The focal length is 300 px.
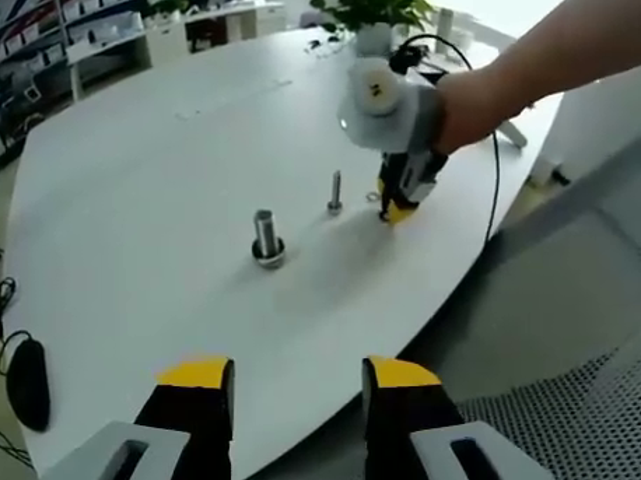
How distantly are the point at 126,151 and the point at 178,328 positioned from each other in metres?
0.411

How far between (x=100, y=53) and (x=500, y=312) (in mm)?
5631

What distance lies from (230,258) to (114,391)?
0.199 metres

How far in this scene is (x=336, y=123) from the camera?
1.742 feet

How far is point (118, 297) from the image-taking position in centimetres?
28.1

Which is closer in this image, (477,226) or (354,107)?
(354,107)

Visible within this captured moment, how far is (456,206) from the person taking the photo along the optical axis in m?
0.397

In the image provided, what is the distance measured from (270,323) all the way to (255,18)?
11.435 ft

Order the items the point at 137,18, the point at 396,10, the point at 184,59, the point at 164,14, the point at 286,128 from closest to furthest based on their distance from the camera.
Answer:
the point at 286,128 → the point at 396,10 → the point at 184,59 → the point at 137,18 → the point at 164,14

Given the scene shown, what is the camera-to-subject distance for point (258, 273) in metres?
0.315

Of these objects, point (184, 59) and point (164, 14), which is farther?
point (164, 14)

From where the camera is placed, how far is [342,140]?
1.618 feet

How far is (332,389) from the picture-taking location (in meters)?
0.240

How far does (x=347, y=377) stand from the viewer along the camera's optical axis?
0.248m

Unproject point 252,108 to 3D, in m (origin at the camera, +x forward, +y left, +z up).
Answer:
(0.574, 0.140, 0.279)

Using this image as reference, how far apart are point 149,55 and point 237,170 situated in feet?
9.291

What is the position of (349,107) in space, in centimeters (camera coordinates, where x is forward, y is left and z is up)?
(23.2, -2.6, 11.1)

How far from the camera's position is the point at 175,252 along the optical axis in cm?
32.7

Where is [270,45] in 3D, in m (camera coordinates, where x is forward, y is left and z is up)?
(0.974, 0.179, 0.763)

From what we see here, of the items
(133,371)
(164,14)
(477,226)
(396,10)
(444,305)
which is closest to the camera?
(133,371)

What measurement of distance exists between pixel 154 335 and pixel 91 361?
86mm

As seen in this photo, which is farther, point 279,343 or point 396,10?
point 396,10

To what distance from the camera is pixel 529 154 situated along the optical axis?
522mm
